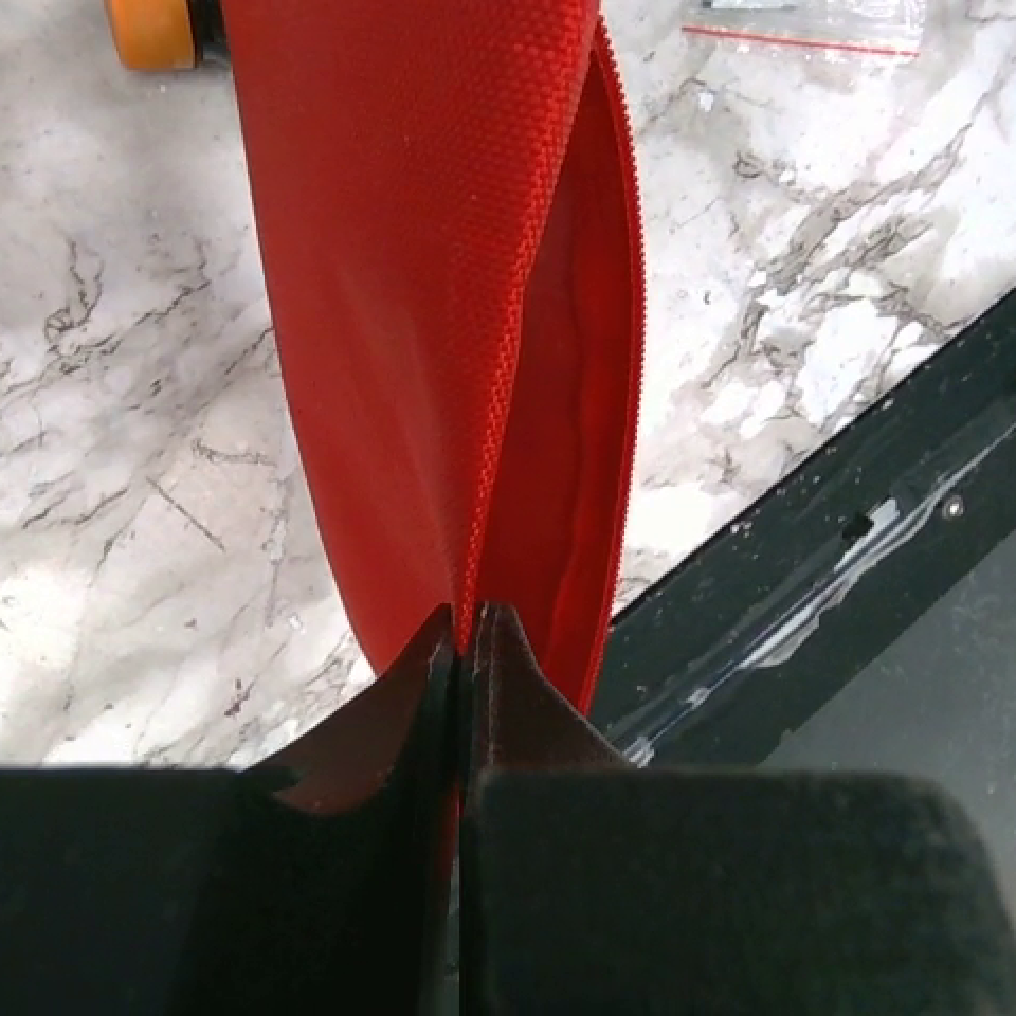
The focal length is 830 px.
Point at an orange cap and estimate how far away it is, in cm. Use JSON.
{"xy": [147, 47], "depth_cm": 18.7}
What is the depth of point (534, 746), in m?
0.083
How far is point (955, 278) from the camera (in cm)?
36.0
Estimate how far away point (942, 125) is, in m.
0.331
